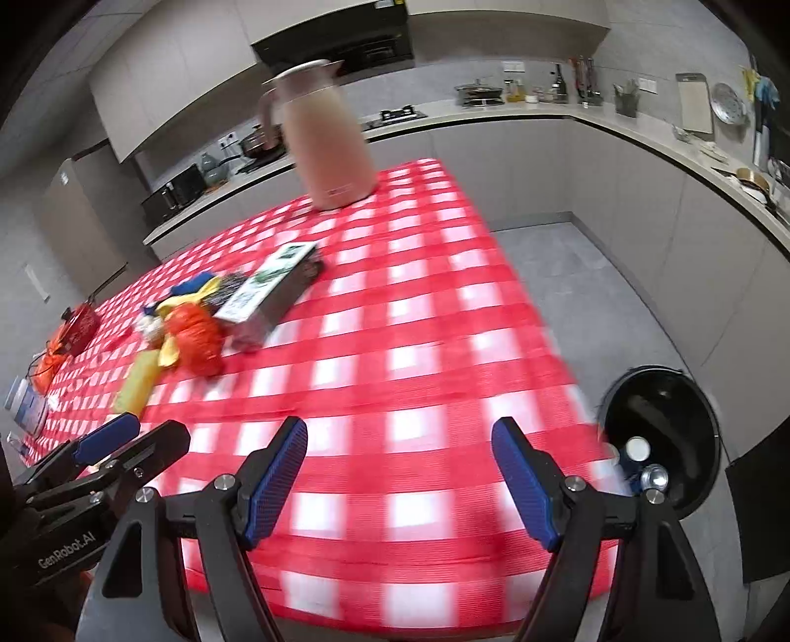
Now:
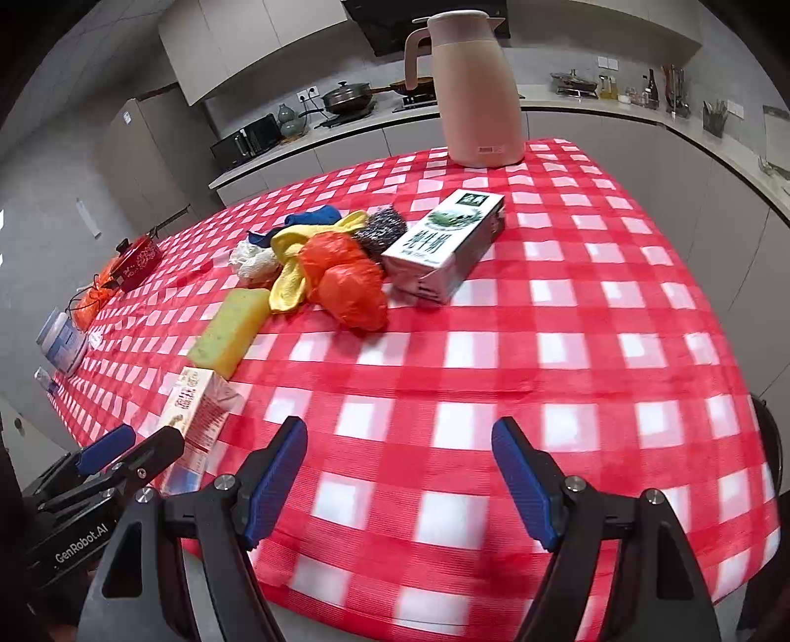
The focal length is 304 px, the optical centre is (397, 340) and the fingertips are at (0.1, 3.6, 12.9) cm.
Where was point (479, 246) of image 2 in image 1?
[293, 292]
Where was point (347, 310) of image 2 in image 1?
[188, 363]
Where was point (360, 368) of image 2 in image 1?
[205, 404]
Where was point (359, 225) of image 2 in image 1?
[213, 291]
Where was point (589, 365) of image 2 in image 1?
[352, 382]
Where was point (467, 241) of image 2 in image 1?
[273, 293]
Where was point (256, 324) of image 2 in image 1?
[152, 378]
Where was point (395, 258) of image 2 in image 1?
[220, 318]
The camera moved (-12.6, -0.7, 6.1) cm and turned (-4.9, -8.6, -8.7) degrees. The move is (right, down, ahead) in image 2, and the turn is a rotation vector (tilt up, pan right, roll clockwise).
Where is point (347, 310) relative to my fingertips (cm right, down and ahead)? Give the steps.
Match in image 1: (188, 363)
Lens distortion: too large to triangulate
Estimated depth ≈ 20.5 cm
Right of the camera = (x - centre x) × depth / focal length = (347 - 397) × 20.5 / 304 = -3.4 cm
Down from the camera = (y - centre y) × depth / focal length = (310 - 340) × 20.5 / 304 = -2.0 cm
From the fingertips = (right, down, depth) - fingertips = (-3.4, -2.0, 20.5) - (0.1, 3.6, 12.9) = (-3.5, -5.6, 7.6) cm
Between the fingers? no
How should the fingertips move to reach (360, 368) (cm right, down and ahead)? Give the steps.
Match in image 1: (205, 404)
Lens distortion: too large to triangulate
Estimated depth ≈ 21.6 cm
Right of the camera = (x - centre x) × depth / focal length = (360 - 397) × 21.6 / 304 = -2.6 cm
Down from the camera = (y - centre y) × depth / focal length = (368 - 340) × 21.6 / 304 = 2.0 cm
From the fingertips = (right, down, depth) - fingertips = (-2.6, 2.0, 21.6) - (0.1, 3.6, 12.9) = (-2.7, -1.6, 8.7) cm
Between the fingers? no
